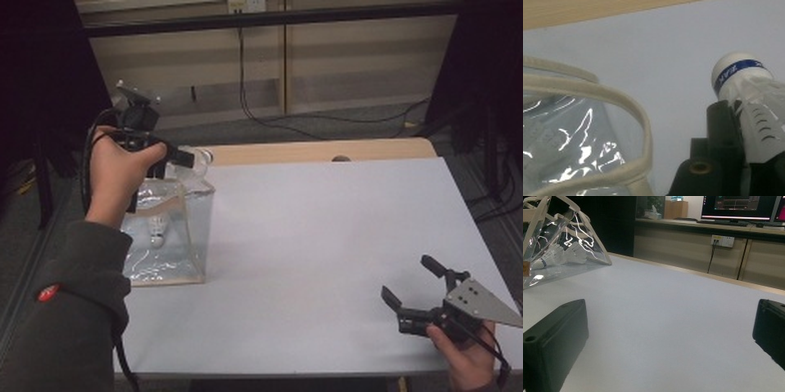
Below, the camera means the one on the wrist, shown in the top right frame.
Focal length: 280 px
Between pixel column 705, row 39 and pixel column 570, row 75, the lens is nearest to pixel column 570, row 75.
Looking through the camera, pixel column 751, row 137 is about 8.6 centimeters away.
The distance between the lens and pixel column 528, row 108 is 31.9 centimeters.
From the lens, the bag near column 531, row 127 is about 31.4 centimeters away.
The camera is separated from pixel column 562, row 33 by 36.4 centimeters.
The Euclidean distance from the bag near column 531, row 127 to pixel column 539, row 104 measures 2.6 centimeters.
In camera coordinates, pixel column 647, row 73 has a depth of 36.2 centimeters.
